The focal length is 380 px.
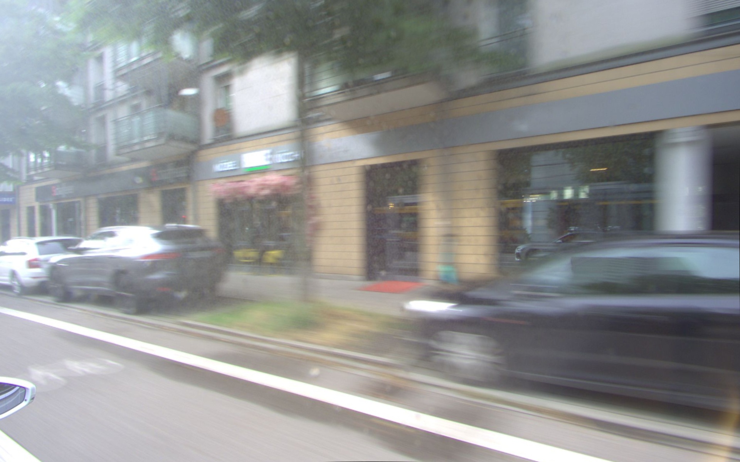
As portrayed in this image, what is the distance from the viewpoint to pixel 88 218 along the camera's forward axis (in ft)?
60.5

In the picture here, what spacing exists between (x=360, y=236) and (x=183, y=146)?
24.9ft

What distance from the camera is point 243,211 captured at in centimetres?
1330

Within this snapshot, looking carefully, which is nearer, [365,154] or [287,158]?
[365,154]

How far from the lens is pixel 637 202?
746 cm

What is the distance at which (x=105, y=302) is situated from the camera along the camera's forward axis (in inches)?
336

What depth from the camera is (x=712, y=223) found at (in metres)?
10.4

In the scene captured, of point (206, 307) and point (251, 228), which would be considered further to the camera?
point (251, 228)

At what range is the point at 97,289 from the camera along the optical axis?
7.85 metres

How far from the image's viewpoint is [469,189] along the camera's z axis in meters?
8.55

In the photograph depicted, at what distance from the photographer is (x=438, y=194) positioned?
8.92 meters

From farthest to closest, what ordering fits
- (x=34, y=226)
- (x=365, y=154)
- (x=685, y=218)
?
(x=34, y=226)
(x=365, y=154)
(x=685, y=218)

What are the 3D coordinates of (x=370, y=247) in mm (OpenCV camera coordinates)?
(-4, 261, 10394)

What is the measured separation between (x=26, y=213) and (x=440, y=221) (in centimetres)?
2622

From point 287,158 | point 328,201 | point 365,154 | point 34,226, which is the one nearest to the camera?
point 365,154

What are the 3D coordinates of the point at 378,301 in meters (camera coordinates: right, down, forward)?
(0.15, 1.22, 7.51)

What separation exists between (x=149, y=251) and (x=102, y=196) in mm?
14119

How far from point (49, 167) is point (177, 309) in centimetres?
1561

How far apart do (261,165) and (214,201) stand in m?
2.69

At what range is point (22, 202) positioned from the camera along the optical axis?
22986 mm

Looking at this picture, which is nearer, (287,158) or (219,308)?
(219,308)

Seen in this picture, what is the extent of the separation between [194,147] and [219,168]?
149 centimetres

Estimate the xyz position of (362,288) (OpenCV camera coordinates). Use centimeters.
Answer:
(-18, 116, 893)
